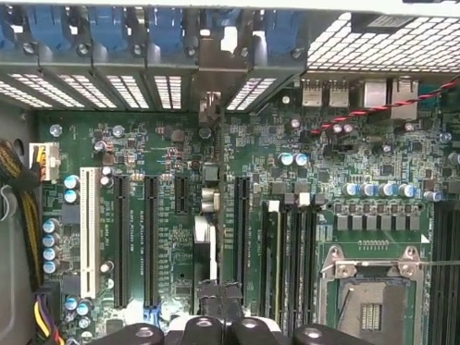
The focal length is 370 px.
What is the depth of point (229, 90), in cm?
17.8
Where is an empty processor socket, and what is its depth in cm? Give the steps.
Position in the image: (370, 309)
Opposite edges: (319, 288), (422, 313)
Size in pixels = √((422 − 319)² + (313 − 288)²) = 106 px
True size ≈ 7.9 cm
Depth = focal length × true size / size in pixels = 370 × 7.9 / 106 = 27.6 cm
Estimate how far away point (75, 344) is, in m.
0.250
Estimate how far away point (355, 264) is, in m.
0.253
